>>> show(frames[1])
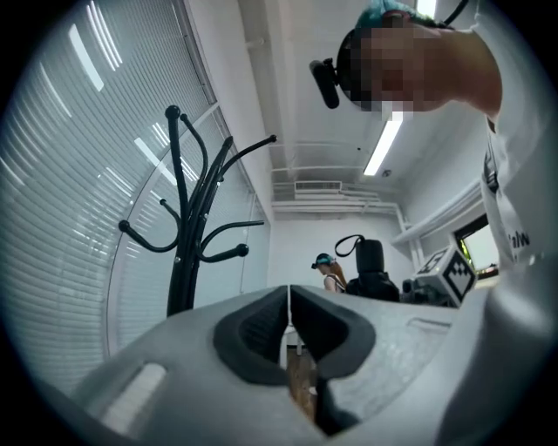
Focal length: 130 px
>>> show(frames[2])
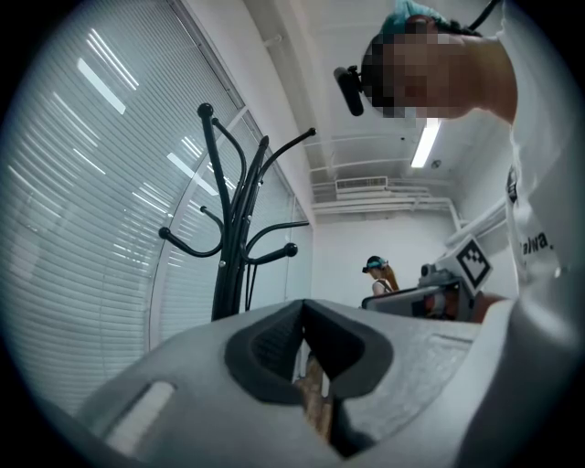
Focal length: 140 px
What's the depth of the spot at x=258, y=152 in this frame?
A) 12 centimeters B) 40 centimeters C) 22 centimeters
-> B
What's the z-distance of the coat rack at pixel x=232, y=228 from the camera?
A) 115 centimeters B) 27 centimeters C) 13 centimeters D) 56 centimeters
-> B
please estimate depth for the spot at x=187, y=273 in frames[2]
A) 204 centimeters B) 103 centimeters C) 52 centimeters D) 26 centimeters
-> C
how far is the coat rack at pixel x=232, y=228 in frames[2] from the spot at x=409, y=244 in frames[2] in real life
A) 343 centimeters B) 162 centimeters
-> A
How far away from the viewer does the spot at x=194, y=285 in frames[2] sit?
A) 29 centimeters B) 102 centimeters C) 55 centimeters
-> C
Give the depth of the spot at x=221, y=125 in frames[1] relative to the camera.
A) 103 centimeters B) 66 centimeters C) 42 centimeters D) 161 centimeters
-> A
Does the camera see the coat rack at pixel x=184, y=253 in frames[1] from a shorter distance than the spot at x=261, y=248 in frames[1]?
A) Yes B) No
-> A
